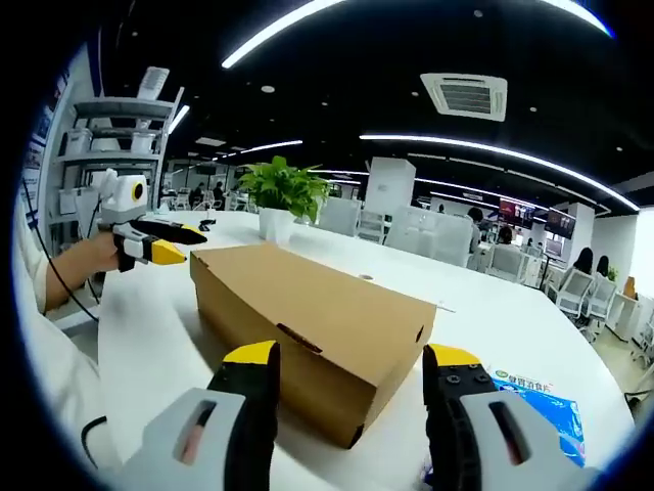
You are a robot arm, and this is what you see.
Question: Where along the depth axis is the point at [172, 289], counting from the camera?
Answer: ~0.293 m

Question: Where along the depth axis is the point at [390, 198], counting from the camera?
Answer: ~5.602 m

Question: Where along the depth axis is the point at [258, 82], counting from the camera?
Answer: ~2.310 m

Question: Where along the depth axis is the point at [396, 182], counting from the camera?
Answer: ~5.533 m

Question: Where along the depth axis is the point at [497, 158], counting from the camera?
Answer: ~3.366 m

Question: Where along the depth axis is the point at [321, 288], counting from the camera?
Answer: ~0.218 m

